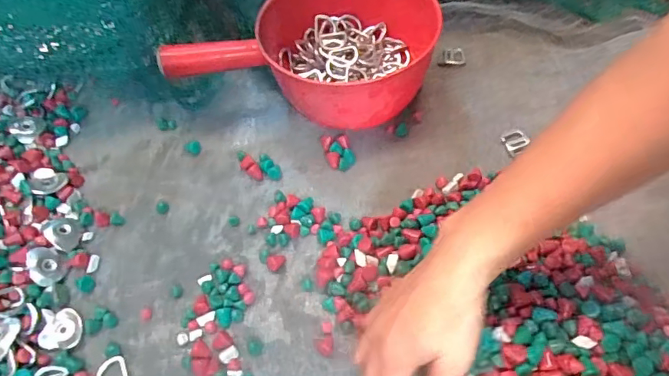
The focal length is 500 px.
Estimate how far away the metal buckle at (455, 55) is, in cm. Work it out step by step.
Edges: (442, 56), (465, 56)
Real span ~ 2.6 cm
Span in the image = 465 - 442 = 23 px
Depth = focal length * real span / span in the image = 500 * 2.6 / 23 = 56.5 cm
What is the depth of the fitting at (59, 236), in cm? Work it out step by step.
Edges: (41, 231), (82, 231)
Real span ~ 3.9 cm
Span in the image = 82 - 41 = 41 px
Depth = focal length * real span / span in the image = 500 * 3.9 / 41 = 47.6 cm
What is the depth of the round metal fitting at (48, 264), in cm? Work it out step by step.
Edges: (25, 266), (66, 266)
Real span ~ 3.7 cm
Span in the image = 66 - 25 = 41 px
Depth = focal length * real span / span in the image = 500 * 3.7 / 41 = 45.1 cm
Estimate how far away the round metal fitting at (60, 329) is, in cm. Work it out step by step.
Edges: (38, 334), (82, 334)
Real span ~ 3.7 cm
Span in the image = 82 - 38 = 44 px
Depth = focal length * real span / span in the image = 500 * 3.7 / 44 = 42.0 cm
